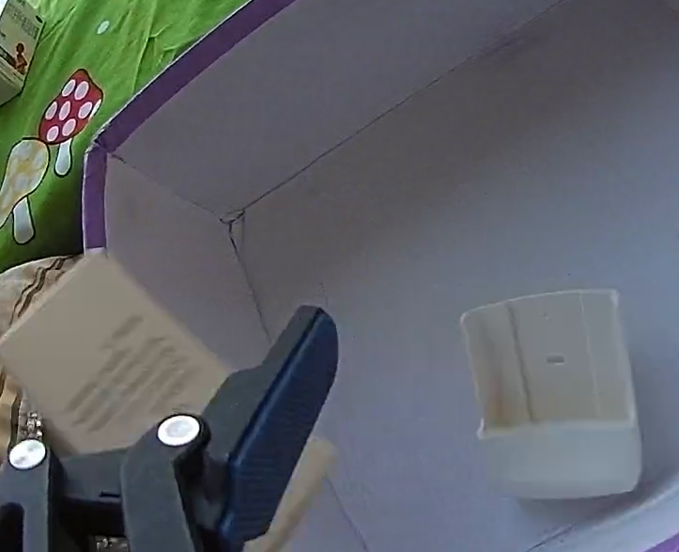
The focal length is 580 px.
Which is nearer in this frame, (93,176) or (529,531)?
(529,531)

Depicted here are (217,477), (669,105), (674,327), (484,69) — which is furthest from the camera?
(484,69)

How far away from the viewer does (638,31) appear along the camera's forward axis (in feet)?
0.841

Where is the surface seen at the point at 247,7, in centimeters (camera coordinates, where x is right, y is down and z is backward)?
(-4.5, -11.2, -23.2)

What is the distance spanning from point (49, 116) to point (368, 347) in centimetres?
22.8

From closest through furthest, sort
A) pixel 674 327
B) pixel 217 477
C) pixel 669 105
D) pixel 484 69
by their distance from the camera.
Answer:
pixel 217 477 → pixel 674 327 → pixel 669 105 → pixel 484 69

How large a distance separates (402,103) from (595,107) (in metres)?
0.107

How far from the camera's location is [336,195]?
0.315 meters

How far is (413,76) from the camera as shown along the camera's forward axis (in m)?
0.297

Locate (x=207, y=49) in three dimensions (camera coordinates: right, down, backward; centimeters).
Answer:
(-6.4, -9.6, -24.1)

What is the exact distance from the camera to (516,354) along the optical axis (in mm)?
226

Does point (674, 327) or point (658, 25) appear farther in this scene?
point (658, 25)

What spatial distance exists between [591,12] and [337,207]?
178 mm

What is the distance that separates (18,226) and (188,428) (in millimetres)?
263

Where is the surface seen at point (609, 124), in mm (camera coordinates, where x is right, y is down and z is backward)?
(132, -73, -254)

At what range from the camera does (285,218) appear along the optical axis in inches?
12.88

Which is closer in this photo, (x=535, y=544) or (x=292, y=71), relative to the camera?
(x=535, y=544)

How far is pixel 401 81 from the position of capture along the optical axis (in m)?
0.297

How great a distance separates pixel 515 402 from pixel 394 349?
0.237 feet

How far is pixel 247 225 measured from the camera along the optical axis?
34.0 cm

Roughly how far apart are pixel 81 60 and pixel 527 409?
12.04 inches

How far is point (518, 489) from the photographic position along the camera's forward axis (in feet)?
0.750

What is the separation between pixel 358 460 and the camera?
0.901 ft
